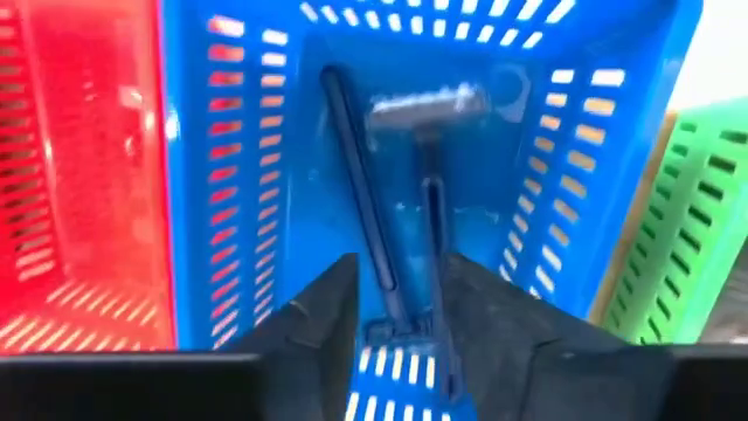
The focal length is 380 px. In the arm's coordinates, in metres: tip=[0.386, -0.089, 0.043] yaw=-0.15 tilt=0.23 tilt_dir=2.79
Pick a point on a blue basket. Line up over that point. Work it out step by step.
Blue basket: at (573, 62)
Going straight down, the gripper lands at: (424, 228)
Error right in the image ~ 0.041 m
Error up in the image ~ 0.058 m
Image right, in the arm's axes = (cos(yaw), sin(yaw)) = (cos(-0.15), sin(-0.15)) = (0.989, -0.149)
Image up, in the arm's axes = (-sin(yaw), cos(yaw)) = (0.149, 0.989)
Move = error right * image right + error up * image up = 0.041 * (0.989, -0.149) + 0.058 * (0.149, 0.989) = (0.049, 0.051) m
Goal = tip + move = (0.386, -0.089) + (0.049, 0.051) = (0.435, -0.038) m
Length of the move = sqrt(0.049**2 + 0.051**2) = 0.071 m
Already lined up (within 0.02 m)? 0.071 >= 0.02, so no
